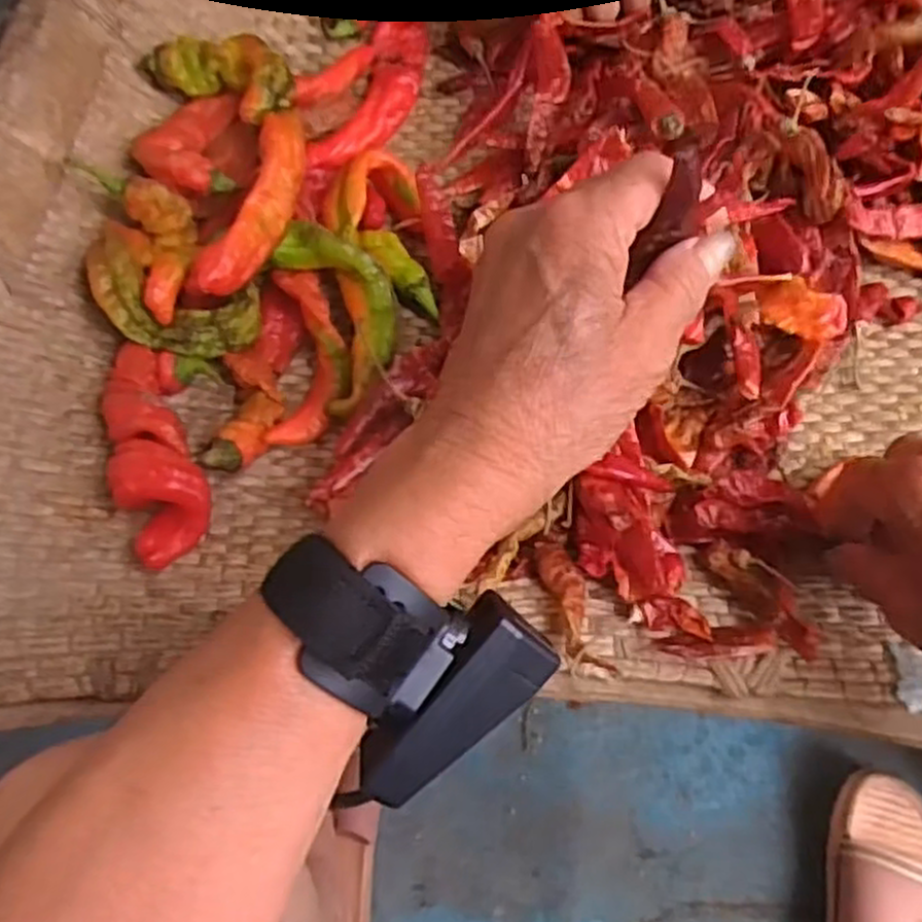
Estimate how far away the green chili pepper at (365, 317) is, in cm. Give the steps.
Edges: (292, 219), (367, 386)
Actual span ≈ 9.1 cm
Span in the image = sqrt((367 - 292)^2 + (386 - 219)^2) = 183 px
Focal length ≈ 820 px
Distance = focal length * actual span / span in the image = 820 * 9.1 / 183 = 40.8 cm
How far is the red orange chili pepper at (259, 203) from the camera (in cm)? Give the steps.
Edges: (297, 113), (206, 296)
Actual span ≈ 9.9 cm
Span in the image = sqrt((297 - 206)^2 + (296 - 113)^2) = 204 px
Distance = focal length * actual span / span in the image = 820 * 9.9 / 204 = 39.8 cm
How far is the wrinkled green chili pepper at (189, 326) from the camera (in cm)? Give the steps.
Edges: (83, 262), (256, 339)
Actual span ≈ 8.8 cm
Span in the image = sqrt((256 - 83)^2 + (339 - 262)^2) = 189 px
Distance = focal length * actual span / span in the image = 820 * 8.8 / 189 = 38.2 cm
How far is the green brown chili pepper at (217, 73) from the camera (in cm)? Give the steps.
Edges: (149, 52), (290, 105)
Actual span ≈ 8.1 cm
Span in the image = sqrt((290 - 149)^2 + (105 - 52)^2) = 151 px
Distance = focal length * actual span / span in the image = 820 * 8.1 / 151 = 44.0 cm
